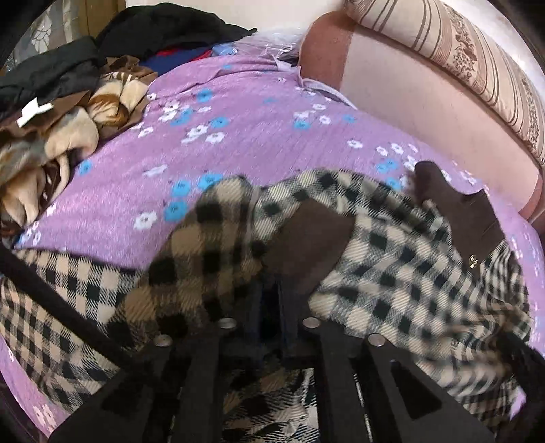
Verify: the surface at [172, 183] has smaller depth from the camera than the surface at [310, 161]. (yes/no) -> yes
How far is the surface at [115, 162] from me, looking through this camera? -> about 0.193 m
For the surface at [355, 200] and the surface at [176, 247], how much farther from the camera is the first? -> about 0.086 m
